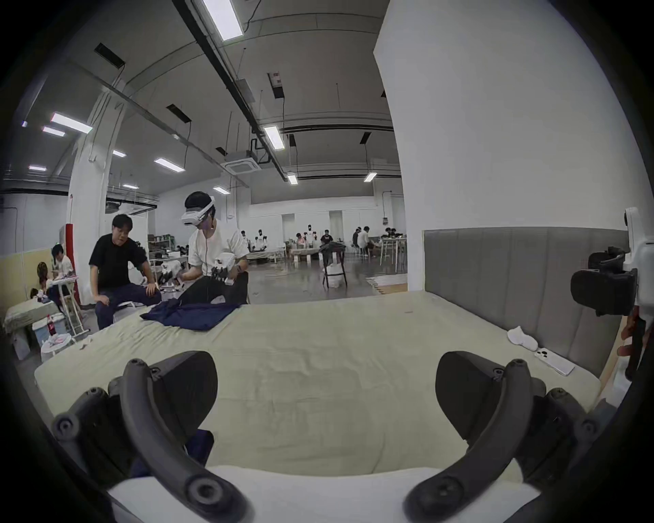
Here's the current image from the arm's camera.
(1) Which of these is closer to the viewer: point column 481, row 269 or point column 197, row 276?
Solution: point column 481, row 269
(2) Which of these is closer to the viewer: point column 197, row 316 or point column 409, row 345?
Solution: point column 409, row 345
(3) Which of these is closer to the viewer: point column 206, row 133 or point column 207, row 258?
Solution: point column 207, row 258
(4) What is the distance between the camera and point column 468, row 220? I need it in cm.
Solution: 81.2
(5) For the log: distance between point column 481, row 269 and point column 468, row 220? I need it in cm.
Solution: 30.7
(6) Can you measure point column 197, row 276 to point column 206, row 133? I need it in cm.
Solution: 695.2
